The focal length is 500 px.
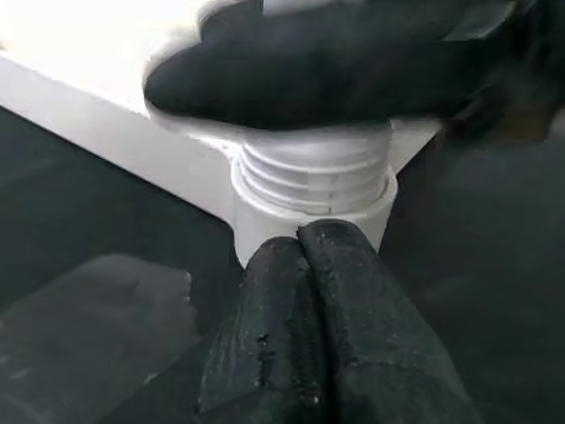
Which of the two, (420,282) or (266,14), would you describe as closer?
(266,14)

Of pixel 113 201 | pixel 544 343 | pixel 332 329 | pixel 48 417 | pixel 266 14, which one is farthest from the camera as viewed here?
pixel 113 201

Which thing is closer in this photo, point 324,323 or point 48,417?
point 324,323

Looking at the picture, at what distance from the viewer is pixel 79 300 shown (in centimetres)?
15.4

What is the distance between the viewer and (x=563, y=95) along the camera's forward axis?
0.321 feet

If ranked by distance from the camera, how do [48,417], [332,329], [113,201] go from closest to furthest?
[332,329] < [48,417] < [113,201]

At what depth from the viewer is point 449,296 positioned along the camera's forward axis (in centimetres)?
16.4

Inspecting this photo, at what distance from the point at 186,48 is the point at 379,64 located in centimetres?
3.8

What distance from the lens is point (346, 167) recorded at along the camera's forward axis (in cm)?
12.8

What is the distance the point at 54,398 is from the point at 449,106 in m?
0.12

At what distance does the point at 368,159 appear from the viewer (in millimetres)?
129

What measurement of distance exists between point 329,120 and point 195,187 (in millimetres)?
101

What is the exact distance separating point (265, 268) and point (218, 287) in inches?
3.37

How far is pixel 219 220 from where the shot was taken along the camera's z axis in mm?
188

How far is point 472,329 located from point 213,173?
99 millimetres

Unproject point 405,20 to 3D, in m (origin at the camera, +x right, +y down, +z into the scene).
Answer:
(0.022, -0.034, 0.089)

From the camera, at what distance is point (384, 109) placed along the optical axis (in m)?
0.10

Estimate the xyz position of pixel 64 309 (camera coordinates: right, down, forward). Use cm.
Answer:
(-6.7, 3.0, 15.0)

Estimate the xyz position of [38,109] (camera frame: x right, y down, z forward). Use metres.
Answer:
(-0.118, -0.050, 0.235)

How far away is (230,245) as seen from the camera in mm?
177

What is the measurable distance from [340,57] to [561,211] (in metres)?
0.16

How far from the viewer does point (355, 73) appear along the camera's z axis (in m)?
0.09

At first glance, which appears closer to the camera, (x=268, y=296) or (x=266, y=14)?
(x=268, y=296)
